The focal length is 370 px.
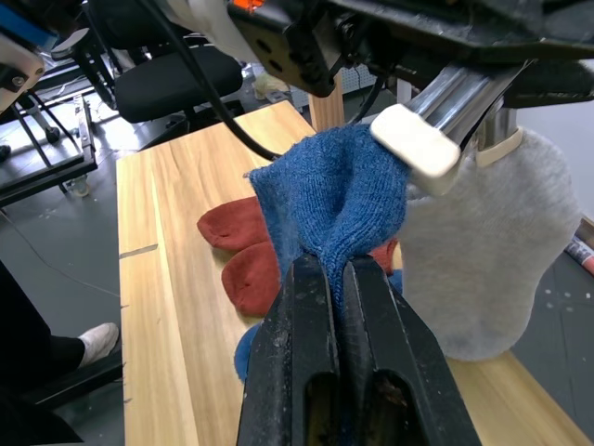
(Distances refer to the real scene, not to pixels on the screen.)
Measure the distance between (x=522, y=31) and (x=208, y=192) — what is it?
43.2cm

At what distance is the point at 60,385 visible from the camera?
89.0cm

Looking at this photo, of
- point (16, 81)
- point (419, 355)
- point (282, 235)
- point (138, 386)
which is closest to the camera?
point (419, 355)

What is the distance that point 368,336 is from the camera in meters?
0.064

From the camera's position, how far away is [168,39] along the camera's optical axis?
157 millimetres

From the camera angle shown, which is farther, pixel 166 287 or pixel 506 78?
pixel 166 287

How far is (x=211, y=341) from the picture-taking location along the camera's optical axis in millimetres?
330

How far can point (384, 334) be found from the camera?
64 mm

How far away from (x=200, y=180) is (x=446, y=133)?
1.442 ft

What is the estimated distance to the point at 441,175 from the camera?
9.5 centimetres

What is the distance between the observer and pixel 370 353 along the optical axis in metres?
0.061

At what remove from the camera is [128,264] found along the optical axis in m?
0.411

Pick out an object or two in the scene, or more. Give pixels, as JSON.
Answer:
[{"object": "black office chair", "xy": [177, 79]}]

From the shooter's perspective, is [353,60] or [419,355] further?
[353,60]

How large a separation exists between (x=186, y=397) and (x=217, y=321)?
0.227 ft

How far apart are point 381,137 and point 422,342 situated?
0.058 m

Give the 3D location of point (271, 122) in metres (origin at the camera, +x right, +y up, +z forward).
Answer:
(-0.042, 0.157, 0.580)

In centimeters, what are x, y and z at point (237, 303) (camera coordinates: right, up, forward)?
(-5.7, -7.8, 33.9)
